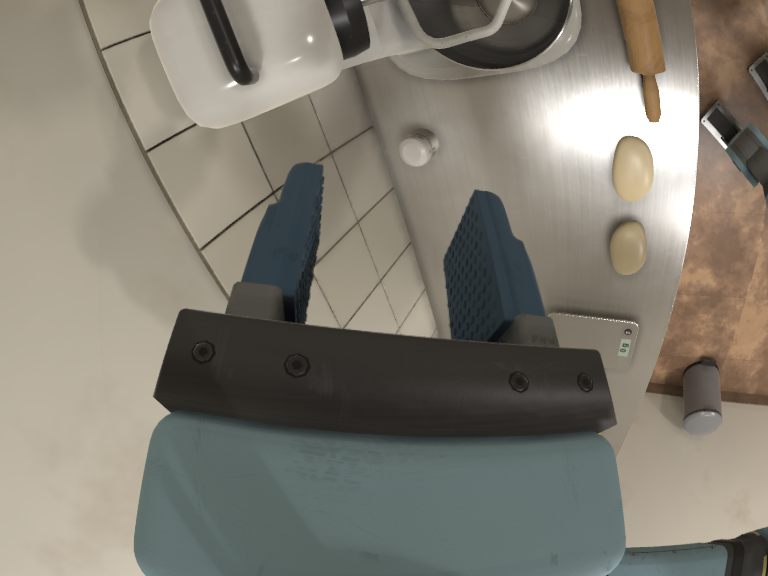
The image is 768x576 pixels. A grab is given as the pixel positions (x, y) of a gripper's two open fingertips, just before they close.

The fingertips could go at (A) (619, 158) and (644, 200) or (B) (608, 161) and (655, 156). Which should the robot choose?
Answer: B

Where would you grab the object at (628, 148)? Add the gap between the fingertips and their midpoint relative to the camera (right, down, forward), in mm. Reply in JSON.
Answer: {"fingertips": [[607, 166], [657, 169]], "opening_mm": 90, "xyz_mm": [416, -201, 488]}

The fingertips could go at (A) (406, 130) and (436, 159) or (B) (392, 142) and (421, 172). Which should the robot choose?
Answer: A

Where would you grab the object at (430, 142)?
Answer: [[405, 130], [433, 162]]

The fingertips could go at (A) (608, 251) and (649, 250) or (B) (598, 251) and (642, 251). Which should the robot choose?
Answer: A

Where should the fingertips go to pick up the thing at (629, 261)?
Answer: [[606, 246], [650, 244]]

